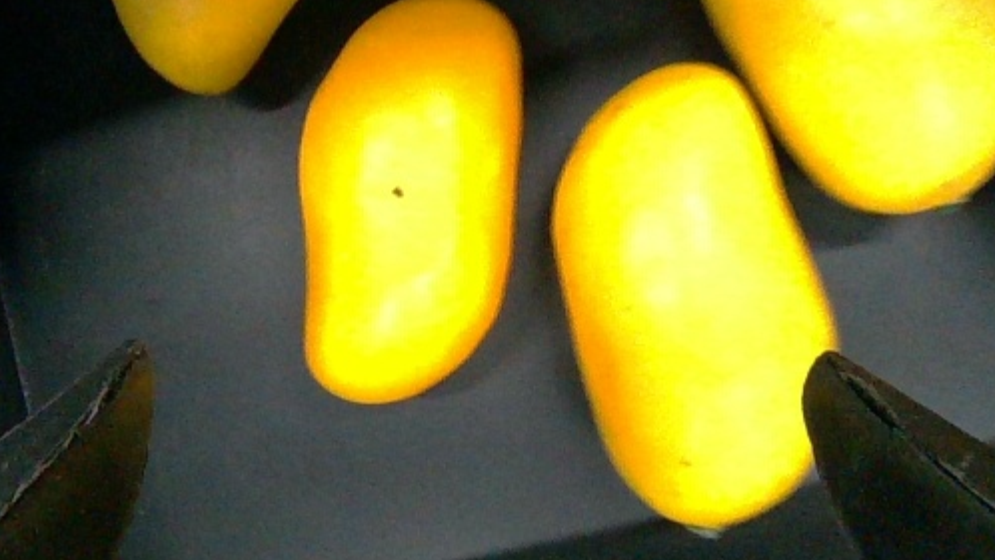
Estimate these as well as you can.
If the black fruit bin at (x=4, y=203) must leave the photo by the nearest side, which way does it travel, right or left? Left
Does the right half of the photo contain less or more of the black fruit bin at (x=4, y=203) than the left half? Less
